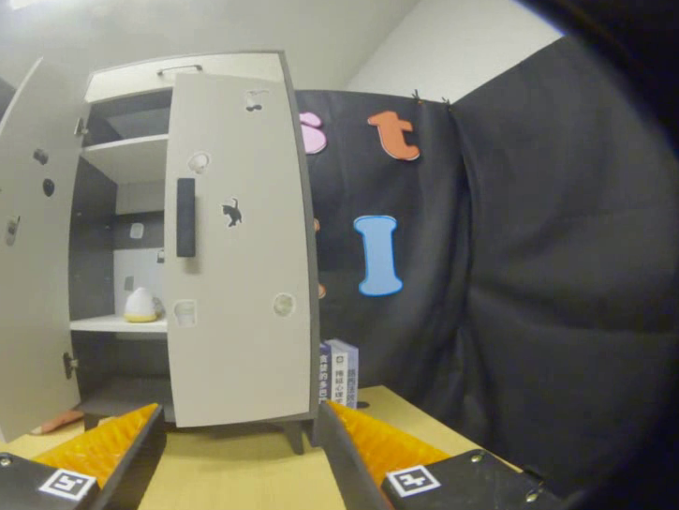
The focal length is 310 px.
1. What distance separates the surface at (289, 78) from the surface at (94, 479)? Give it in inches.
32.3 inches
2. Which has more distance from the camera: the surface at (317, 239) or the surface at (96, 170)?
the surface at (317, 239)
3. Range to the surface at (289, 78)? Give it in inches.
24.6 inches
4. Estimate the distance that separates the surface at (121, 324) and the surface at (96, 170). Give it in inches.
18.7 inches
5. Could you figure out which of the surface at (121, 324) and the surface at (94, 479) is farther away?
the surface at (121, 324)
6. Give the depth of the surface at (470, 401) relative to the camera. Give it in inches.
41.3 inches
7. how far between the surface at (317, 239) and the surface at (470, 401)
Give it in inches.
38.8 inches
